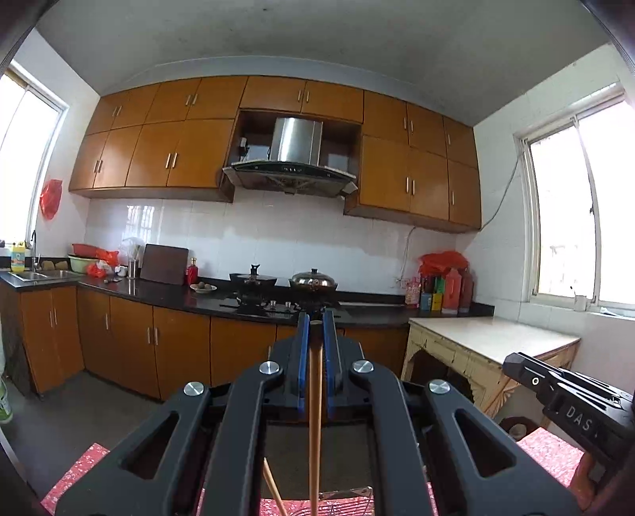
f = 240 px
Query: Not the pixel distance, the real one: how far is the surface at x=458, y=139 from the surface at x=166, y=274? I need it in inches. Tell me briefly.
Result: Going straight from the surface at x=458, y=139 to the surface at x=166, y=274 covers 105.0 inches.
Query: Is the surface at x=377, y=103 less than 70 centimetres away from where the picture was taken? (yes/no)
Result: No
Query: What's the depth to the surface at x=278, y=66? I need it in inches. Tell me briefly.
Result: The distance between the lens and the surface at x=278, y=66 is 60.0 inches.
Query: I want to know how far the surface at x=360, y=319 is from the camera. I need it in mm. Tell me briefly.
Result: In camera coordinates, the surface at x=360, y=319 has a depth of 1408 millimetres.
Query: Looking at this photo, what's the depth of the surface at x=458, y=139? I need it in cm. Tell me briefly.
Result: The distance from the camera to the surface at x=458, y=139 is 170.1 centimetres.
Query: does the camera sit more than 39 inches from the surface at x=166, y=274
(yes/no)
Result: Yes
